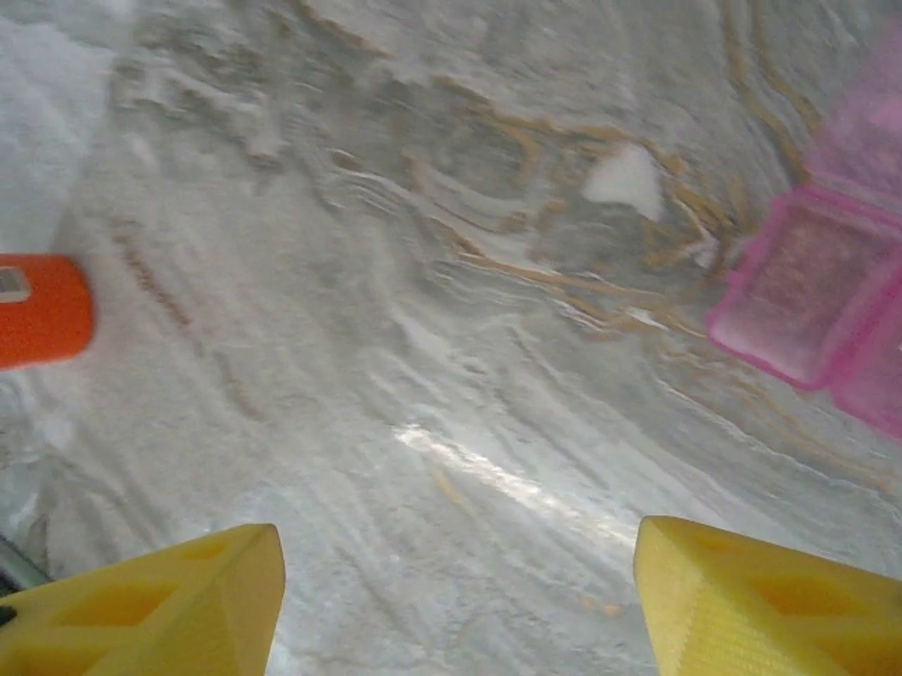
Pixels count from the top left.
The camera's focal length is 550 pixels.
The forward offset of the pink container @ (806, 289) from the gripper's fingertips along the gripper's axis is 2.3 inches.
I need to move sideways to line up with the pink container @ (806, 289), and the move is 3.4 inches right.
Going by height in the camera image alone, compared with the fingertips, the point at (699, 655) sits lower.
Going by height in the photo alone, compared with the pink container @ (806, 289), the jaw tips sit lower.
